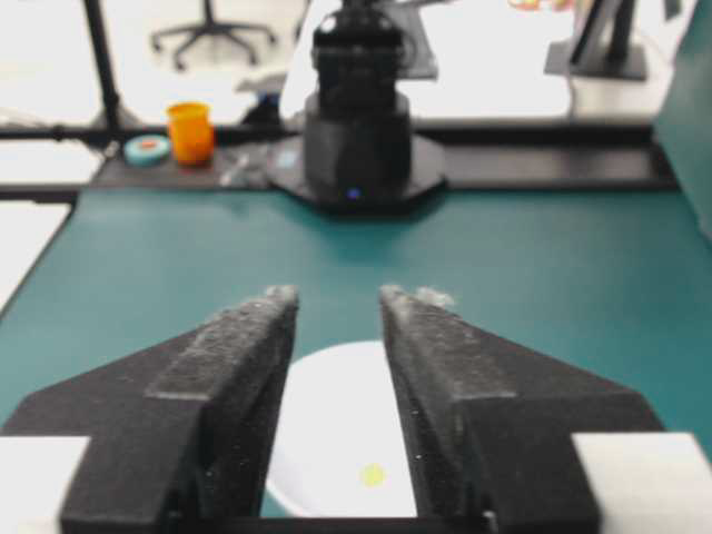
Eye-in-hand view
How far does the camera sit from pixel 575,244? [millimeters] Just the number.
725
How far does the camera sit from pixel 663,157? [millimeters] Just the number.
900
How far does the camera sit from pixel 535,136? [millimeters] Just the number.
942
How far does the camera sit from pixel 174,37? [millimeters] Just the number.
3084
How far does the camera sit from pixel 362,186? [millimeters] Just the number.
760
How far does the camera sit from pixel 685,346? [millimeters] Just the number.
588
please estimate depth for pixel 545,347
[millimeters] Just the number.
586
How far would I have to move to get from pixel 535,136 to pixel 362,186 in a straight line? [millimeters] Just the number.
305
